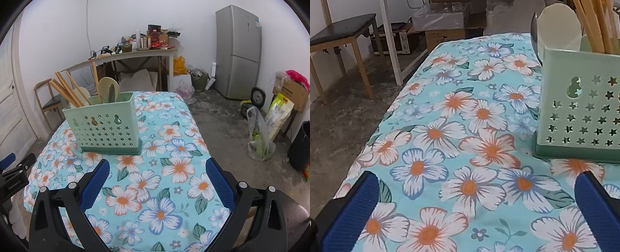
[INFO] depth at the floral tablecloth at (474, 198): 0.238 meters
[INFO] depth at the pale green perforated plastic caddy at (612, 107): 0.218 meters
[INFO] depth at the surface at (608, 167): 0.247 meters
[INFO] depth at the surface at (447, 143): 0.295 meters
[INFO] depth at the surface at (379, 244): 0.206 meters
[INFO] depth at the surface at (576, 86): 0.215 meters
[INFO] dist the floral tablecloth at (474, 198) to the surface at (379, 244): 0.107 meters
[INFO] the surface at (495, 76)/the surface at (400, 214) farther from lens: the surface at (495, 76)
